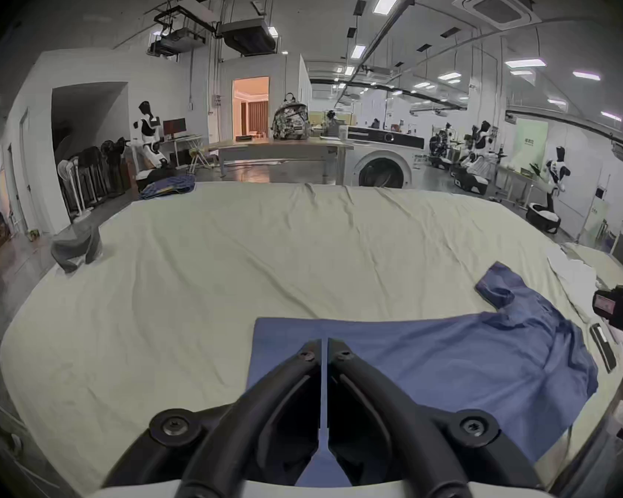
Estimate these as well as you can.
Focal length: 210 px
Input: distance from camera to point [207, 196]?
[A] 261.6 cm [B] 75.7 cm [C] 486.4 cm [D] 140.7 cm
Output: B
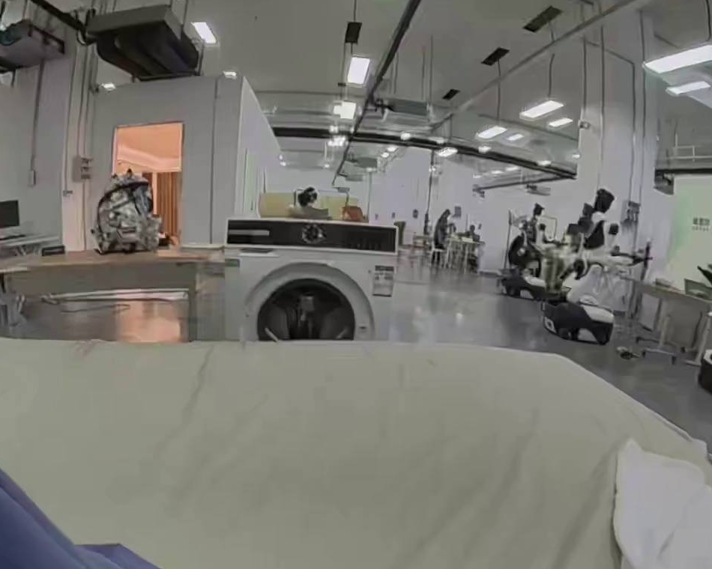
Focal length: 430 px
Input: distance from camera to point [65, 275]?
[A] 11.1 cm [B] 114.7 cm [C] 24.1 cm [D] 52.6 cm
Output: B
